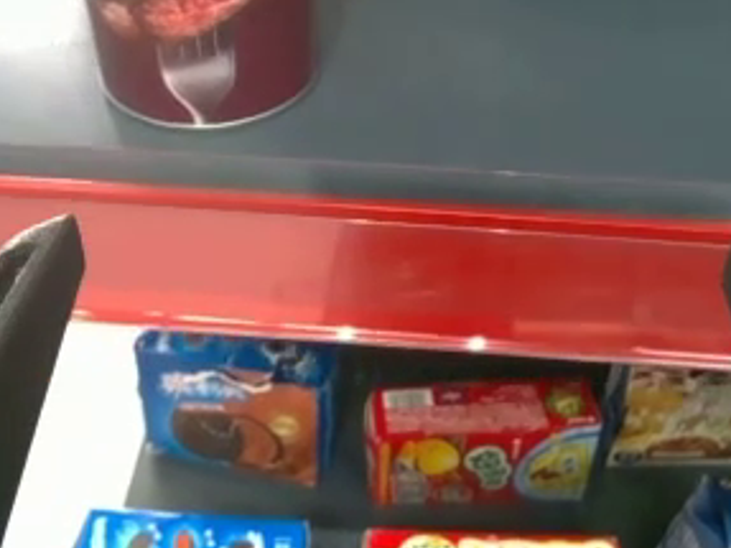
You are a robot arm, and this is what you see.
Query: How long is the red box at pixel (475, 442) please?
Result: 0.158 m.
